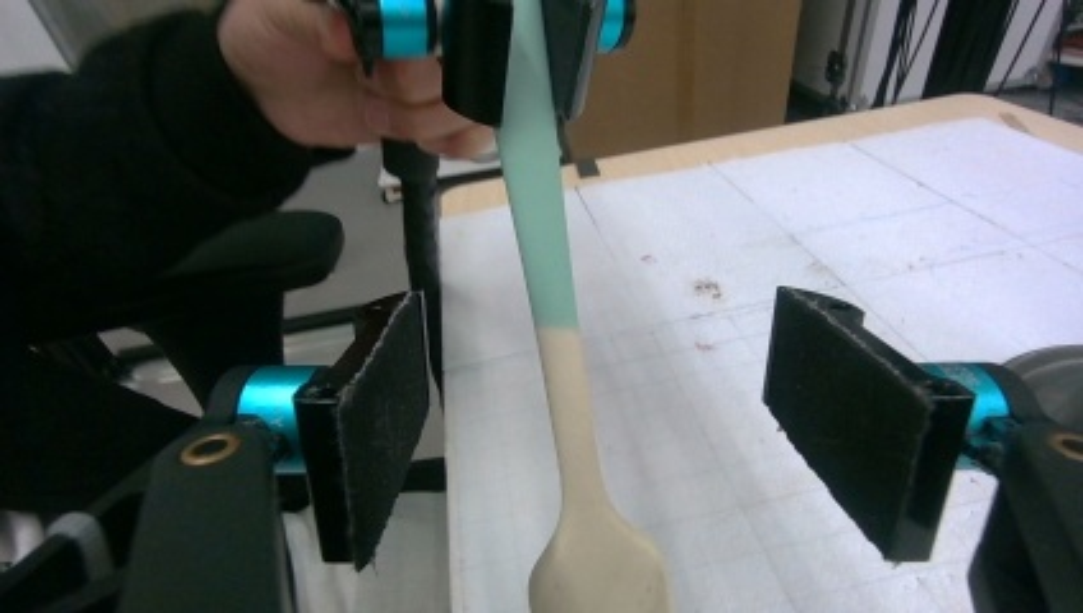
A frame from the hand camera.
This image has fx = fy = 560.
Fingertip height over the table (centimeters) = 14.1
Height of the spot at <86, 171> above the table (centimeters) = 13.8
